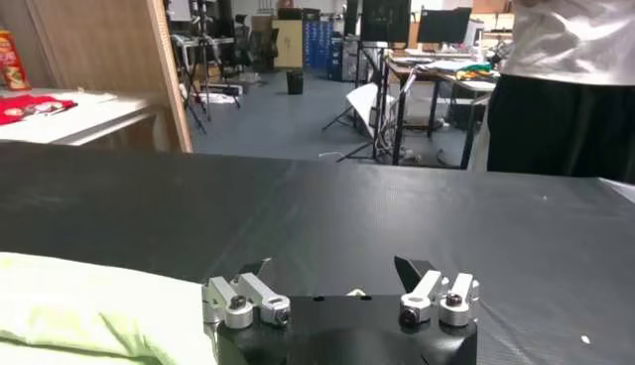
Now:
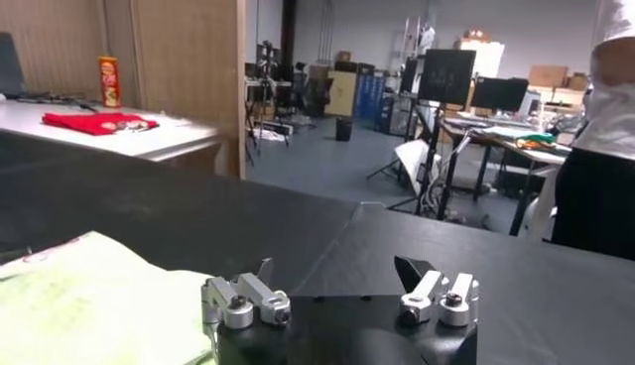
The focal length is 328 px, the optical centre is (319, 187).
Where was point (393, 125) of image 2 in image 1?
[345, 71]
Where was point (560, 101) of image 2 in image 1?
[503, 27]
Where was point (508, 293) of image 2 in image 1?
[430, 225]
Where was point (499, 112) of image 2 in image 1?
[445, 45]
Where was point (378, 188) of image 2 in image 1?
[335, 138]
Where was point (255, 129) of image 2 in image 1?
[202, 93]
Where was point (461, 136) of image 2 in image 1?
[407, 74]
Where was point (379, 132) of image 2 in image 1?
[332, 80]
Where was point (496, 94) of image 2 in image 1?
[440, 27]
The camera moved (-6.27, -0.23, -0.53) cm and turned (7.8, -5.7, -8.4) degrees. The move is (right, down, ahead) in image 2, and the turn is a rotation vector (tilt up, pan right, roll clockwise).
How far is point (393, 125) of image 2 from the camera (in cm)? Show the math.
Same point in image 1: (345, 71)
Lens distortion: small
Without the rotation = (345, 71) rotated by (-7.8, 5.7, 8.4) degrees = (390, 125)
Parallax in x = 390 - 393 = -3 px, too small to triangulate
Depth ≈ 631.5 cm
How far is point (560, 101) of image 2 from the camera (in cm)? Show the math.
Same point in image 1: (503, 27)
Lens distortion: small
Without the rotation = (503, 27) rotated by (-7.8, 5.7, 8.4) degrees = (557, 101)
Parallax in x = 557 - 560 = -3 px, too small to triangulate
Depth ≈ 593.1 cm
